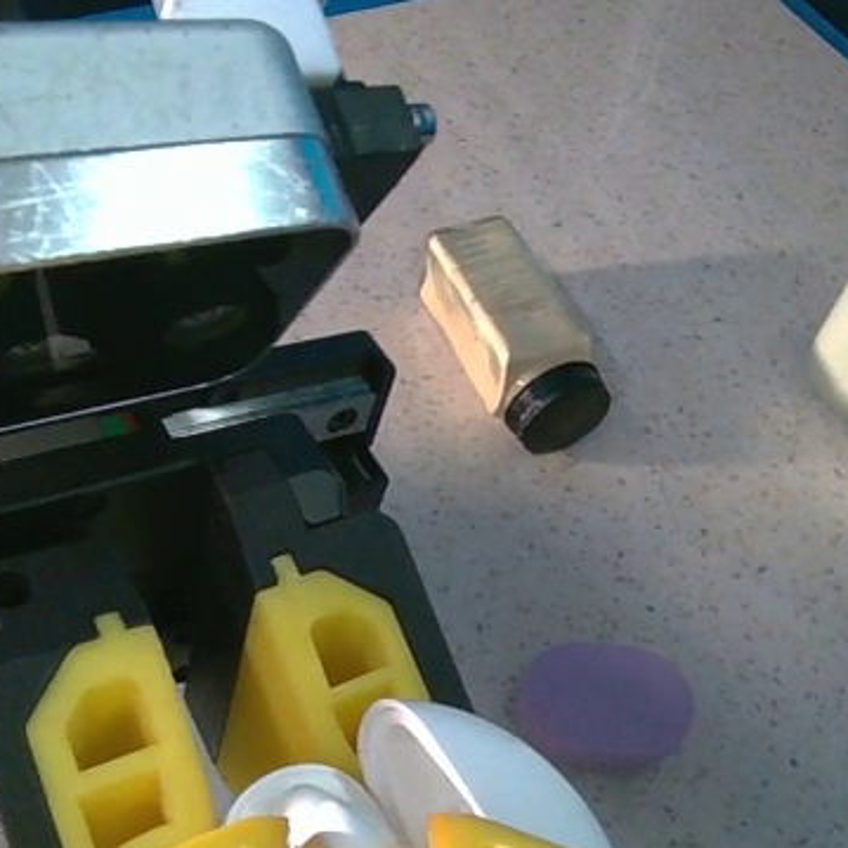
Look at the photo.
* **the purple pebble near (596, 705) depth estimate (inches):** 12
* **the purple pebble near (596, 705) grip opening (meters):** 0.04
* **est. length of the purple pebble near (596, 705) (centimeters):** 6
